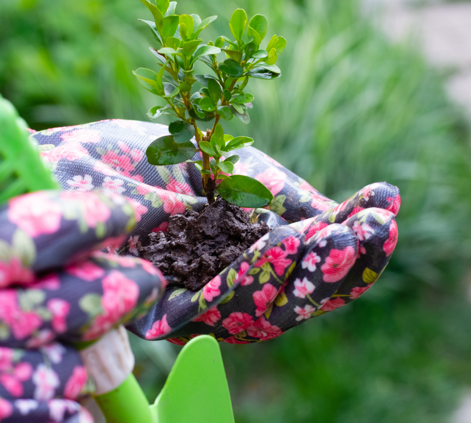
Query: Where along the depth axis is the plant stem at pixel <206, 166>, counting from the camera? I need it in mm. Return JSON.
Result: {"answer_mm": 278}
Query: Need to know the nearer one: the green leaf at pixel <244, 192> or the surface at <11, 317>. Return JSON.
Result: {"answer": "surface at <11, 317>"}
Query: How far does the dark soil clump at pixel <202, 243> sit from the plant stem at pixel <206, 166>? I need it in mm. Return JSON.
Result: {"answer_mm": 33}
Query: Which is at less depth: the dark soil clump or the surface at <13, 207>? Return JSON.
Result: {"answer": "surface at <13, 207>"}
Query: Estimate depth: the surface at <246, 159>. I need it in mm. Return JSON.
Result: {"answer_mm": 332}
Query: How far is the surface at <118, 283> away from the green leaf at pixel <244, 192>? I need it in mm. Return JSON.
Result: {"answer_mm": 81}
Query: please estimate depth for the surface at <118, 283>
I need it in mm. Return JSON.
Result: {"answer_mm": 208}
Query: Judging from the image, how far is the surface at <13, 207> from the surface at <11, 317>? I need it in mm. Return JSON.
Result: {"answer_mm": 33}
